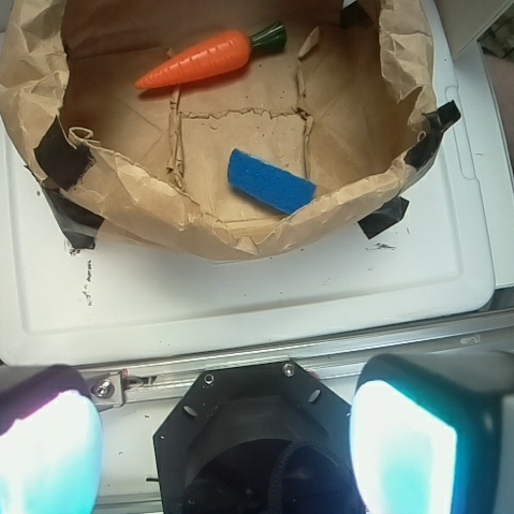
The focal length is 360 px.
For my lab report, what is the width of the carrot seen at x=203, y=59? Give it in m. 0.030 meters
Roughly how long would you say the carrot seen at x=203, y=59 is? Give it in m. 0.129 meters
What's the distance to the carrot seen at x=203, y=59 from the camera position? Give it in m. 0.275 meters
Which has more distance from the camera: the rolled-down brown paper bag seen at x=145, y=204 or the white tray seen at x=240, y=306? the white tray
